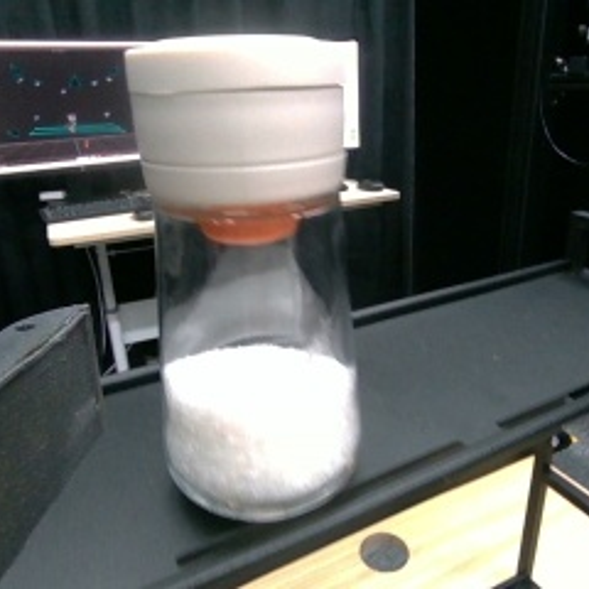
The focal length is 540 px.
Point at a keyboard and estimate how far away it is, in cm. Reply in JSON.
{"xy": [128, 202], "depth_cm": 172.5}
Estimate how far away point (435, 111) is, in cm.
172.8
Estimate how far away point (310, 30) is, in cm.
216.1
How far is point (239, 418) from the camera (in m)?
0.145
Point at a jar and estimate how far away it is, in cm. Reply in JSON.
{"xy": [251, 384], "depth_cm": 14.3}
